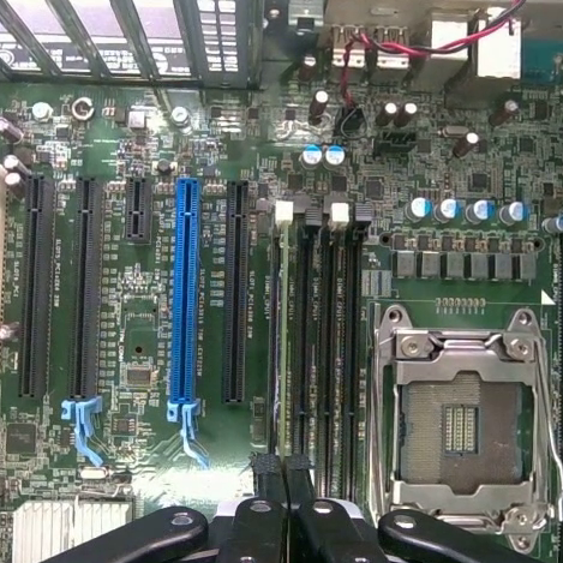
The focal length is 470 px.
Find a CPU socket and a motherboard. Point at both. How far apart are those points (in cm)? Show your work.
CPU socket: at (463, 450), depth ~ 19.6 cm
Motherboard: at (220, 279), depth ~ 19.9 cm
Gap across the image ~ 12.4 cm
Depth gap = 19.9 - 19.6 = 0.3 cm
Total distance = sqrt(gap across the image**2 + depth gap**2) = sqrt(12.4**2 + 0.3**2) = 12.4 cm
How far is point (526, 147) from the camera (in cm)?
20.4
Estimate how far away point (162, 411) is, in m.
0.196
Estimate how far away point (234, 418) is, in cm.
19.6
